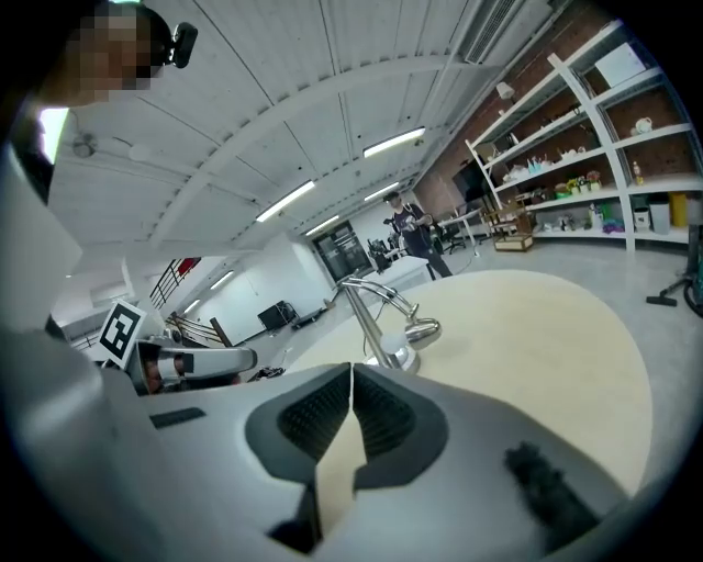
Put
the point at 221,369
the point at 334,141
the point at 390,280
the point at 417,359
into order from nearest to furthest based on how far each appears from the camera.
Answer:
the point at 221,369 < the point at 417,359 < the point at 390,280 < the point at 334,141

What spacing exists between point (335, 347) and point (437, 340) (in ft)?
1.358

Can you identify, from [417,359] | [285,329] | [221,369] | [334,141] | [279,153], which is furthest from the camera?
[285,329]

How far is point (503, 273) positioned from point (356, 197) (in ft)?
16.673

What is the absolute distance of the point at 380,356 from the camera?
35.0 centimetres

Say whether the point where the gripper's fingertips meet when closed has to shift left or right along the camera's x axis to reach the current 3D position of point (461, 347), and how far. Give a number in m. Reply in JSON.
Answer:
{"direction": "right", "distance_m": 0.250}

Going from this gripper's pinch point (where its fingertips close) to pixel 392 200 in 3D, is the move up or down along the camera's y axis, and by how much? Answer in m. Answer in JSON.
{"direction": "up", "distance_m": 1.157}

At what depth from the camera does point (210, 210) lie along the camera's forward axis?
207.9 cm

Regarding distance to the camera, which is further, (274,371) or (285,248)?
(285,248)

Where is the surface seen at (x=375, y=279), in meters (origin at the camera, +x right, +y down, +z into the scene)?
(0.191, -0.033, 1.546)

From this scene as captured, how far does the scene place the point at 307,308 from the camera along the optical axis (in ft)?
15.756

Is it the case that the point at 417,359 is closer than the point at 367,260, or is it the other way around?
the point at 417,359

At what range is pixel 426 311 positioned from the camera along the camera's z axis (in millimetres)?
565

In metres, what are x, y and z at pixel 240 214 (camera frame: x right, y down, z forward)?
(-2.284, -1.361, 2.773)

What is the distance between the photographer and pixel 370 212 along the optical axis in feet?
15.738

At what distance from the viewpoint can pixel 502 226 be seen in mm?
2293

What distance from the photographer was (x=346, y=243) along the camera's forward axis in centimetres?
491.9

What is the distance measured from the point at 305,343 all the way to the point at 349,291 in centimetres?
331.6

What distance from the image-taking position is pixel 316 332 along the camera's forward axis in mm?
3604

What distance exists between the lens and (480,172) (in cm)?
239.2

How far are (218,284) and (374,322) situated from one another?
6.113 metres

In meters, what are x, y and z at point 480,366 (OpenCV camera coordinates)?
(0.240, 0.159, 0.252)

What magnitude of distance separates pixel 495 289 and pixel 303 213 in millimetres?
4921

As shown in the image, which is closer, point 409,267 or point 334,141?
point 409,267

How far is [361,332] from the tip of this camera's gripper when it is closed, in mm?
592

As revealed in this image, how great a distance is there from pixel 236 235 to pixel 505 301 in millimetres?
4680

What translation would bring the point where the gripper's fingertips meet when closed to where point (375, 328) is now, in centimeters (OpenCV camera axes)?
(5.1, 4.7, 24.6)
